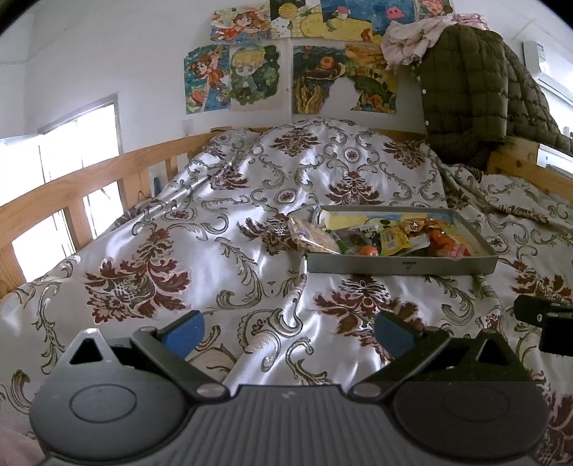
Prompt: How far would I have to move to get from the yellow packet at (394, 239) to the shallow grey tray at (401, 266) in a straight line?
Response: Around 2.7 in

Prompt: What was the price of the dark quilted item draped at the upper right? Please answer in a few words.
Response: The photo cannot show that.

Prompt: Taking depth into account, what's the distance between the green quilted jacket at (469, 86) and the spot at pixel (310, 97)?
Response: Around 29.7 in

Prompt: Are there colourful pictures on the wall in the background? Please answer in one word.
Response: Yes

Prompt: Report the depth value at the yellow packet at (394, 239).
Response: Around 17.8 in

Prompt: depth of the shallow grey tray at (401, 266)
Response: Around 15.9 in

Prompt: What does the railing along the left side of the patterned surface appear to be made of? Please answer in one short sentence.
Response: The railing appears to be made of wood.

